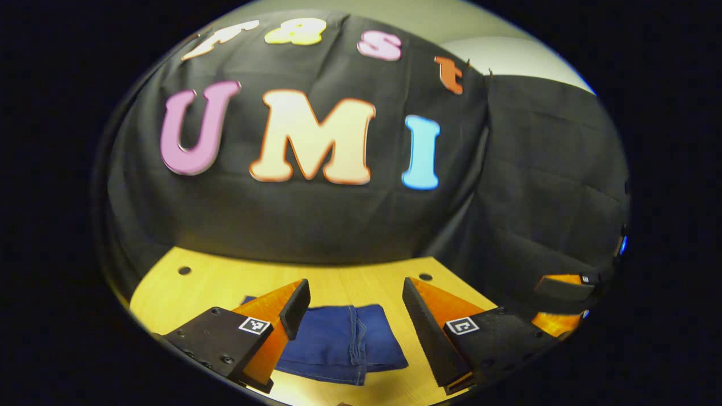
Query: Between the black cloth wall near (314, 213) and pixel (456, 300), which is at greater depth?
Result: My answer is the black cloth wall near (314, 213).
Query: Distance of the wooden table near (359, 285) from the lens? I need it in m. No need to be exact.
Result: It's about 0.51m away.
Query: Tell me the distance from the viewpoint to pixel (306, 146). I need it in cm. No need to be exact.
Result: 45cm or so.
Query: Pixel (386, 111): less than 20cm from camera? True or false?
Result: False.
